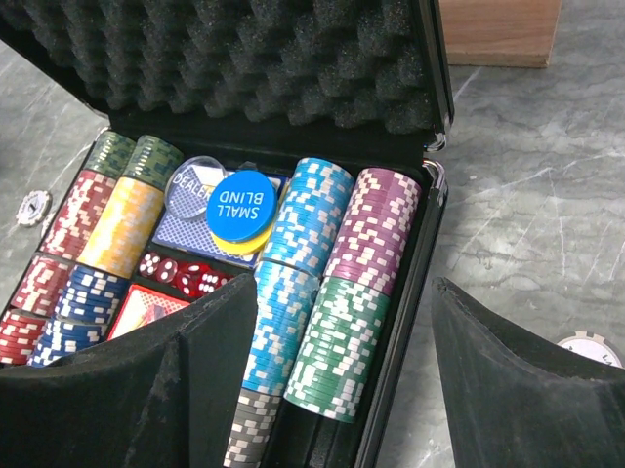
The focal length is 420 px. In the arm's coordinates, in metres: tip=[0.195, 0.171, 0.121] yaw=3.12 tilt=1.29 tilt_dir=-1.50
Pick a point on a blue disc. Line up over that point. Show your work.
Blue disc: at (242, 199)
Where the gripper would land: (399, 327)
Error right in the image ≈ -0.098 m
Error up in the image ≈ 0.086 m
Image right, in the arm's axes = (cos(yaw), sin(yaw)) = (cos(3.12), sin(3.12)) = (-1.000, 0.022)
Image up, in the arm's axes = (-sin(yaw), cos(yaw)) = (-0.022, -1.000)
Move = error right × image right + error up × image up = -0.098 × (-1.000, 0.022) + 0.086 × (-0.022, -1.000) = (0.096, -0.088) m
New position = tip + move = (0.195, 0.171) + (0.096, -0.088) = (0.291, 0.083) m
Distance to move = √(0.096² + (-0.088)²) = 0.130 m
Lined up to begin with (within 0.02 m)? 0.130 ≥ 0.02, so no
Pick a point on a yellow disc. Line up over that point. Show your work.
Yellow disc: at (245, 248)
Where the gripper would land: (399, 327)
Error right in the image ≈ -0.098 m
Error up in the image ≈ 0.055 m
Image right, in the arm's axes = (cos(yaw), sin(yaw)) = (cos(3.12), sin(3.12)) = (-1.000, 0.022)
Image up, in the arm's axes = (-sin(yaw), cos(yaw)) = (-0.022, -1.000)
Move = error right × image right + error up × image up = -0.098 × (-1.000, 0.022) + 0.055 × (-0.022, -1.000) = (0.097, -0.057) m
New position = tip + move = (0.195, 0.171) + (0.097, -0.057) = (0.292, 0.114) m
Distance to move = √(0.097² + (-0.057)²) = 0.113 m
Lined up to begin with (within 0.02 m)? 0.113 ≥ 0.02, so no
